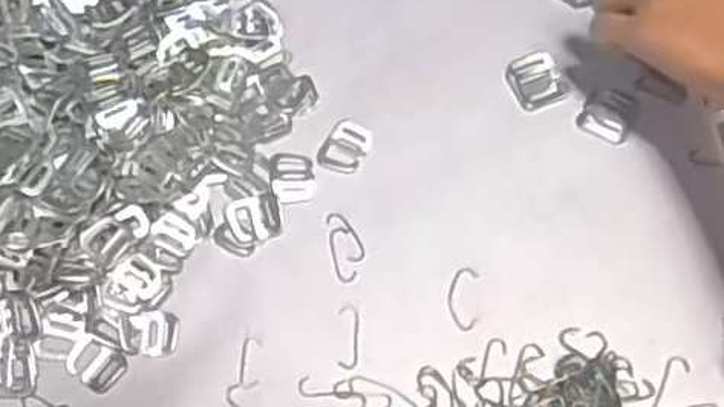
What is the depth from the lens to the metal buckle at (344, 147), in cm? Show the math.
Edge pixels: (358, 124), (332, 171)
True size parallel to the image plane ~ 3.3 cm
Size in the image = sqrt((358 - 332)**2 + (171 - 124)**2) = 54 px
Focal length ~ 890 px
Depth = focal length * true size / size in the image = 890 * 3.3 / 54 = 54.4 cm
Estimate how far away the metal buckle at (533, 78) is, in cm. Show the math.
Edge pixels: (524, 56), (549, 106)
True size parallel to the image plane ~ 3.6 cm
Size in the image = sqrt((549 - 524)**2 + (106 - 56)**2) = 56 px
Depth = focal length * true size / size in the image = 890 * 3.6 / 56 = 57.2 cm
